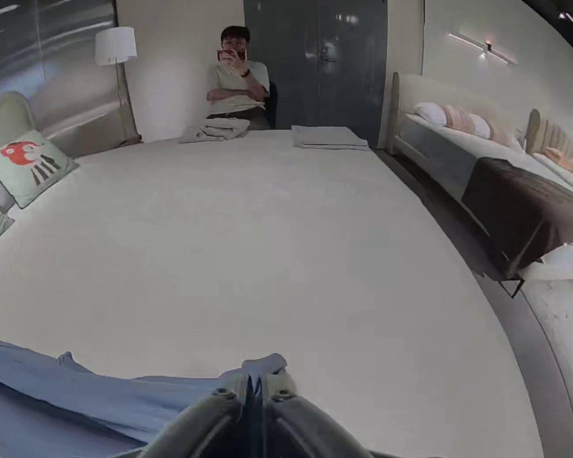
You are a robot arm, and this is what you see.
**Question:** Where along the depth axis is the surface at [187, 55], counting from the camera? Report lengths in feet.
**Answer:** 6.8

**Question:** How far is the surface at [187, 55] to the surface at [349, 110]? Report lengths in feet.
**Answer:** 5.9

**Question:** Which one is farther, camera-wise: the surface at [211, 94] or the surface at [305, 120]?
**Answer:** surface at [305, 120]

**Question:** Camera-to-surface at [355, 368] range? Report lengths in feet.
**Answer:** 0.9

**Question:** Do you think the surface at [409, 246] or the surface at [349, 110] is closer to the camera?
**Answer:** surface at [409, 246]

